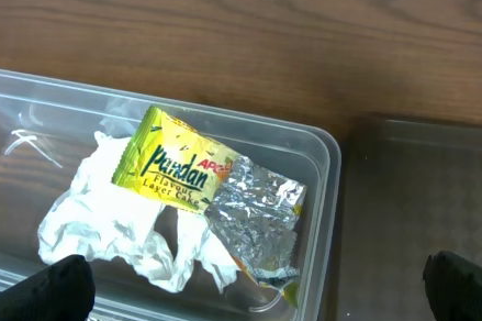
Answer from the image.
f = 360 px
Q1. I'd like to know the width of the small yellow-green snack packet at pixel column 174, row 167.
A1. Approximately 0.064m

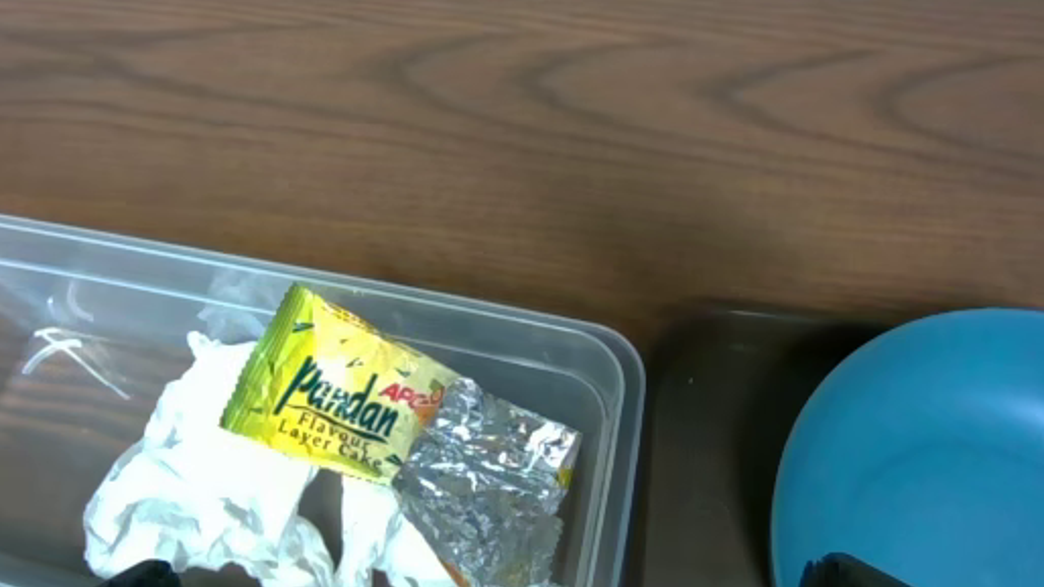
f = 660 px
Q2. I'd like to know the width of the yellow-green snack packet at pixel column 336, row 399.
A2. Approximately 0.063m

